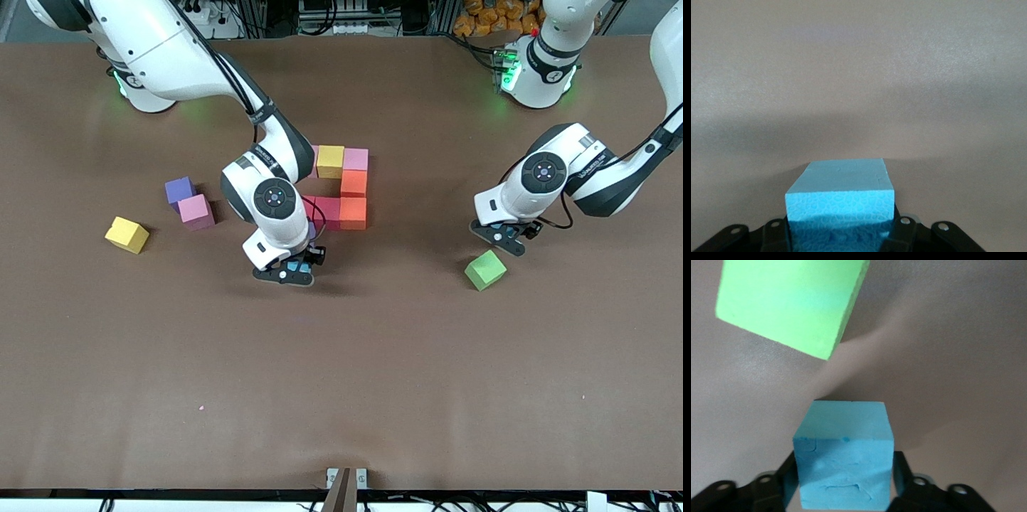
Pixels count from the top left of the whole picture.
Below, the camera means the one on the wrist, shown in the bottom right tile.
- How far off is the spot at <811, 300> from the spot at <707, 334> in mm? Tell me briefly.
- Straight line: 118 mm.
- What is the direct line distance between the light blue block located at <844, 461> and the spot at <813, 402> in mm? Tell me briefly.
- Around 65 mm, point to point.
- What distance separates the light blue block located at <844, 461> from the camera in mm? Tell me briefly.
- Maybe 124 mm.
- what is distance of the spot at <923, 345> to the camera
(in mm) Tell me briefly.
- That's 158 mm.
- What's nearer the camera in this picture, the spot at <962, 358> or the spot at <811, 300>? Tell me briefly.
- Looks like the spot at <811, 300>.
